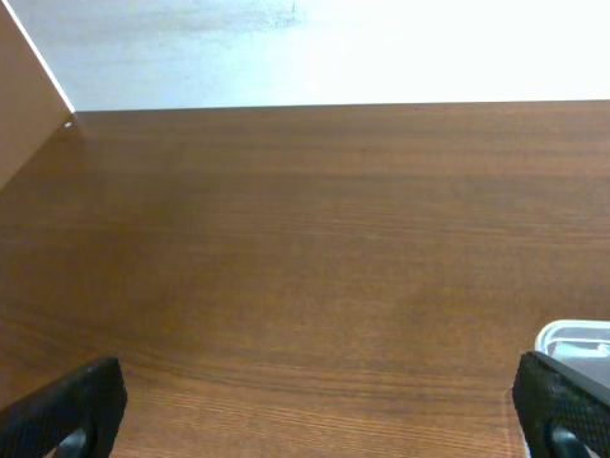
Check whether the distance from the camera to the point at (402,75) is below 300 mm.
nope
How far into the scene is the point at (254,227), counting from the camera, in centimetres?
47.1 cm
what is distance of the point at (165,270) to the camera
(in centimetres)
44.8 cm
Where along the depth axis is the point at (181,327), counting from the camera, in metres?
0.397 m
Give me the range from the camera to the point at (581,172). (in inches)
17.5 in
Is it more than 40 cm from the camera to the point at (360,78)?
yep
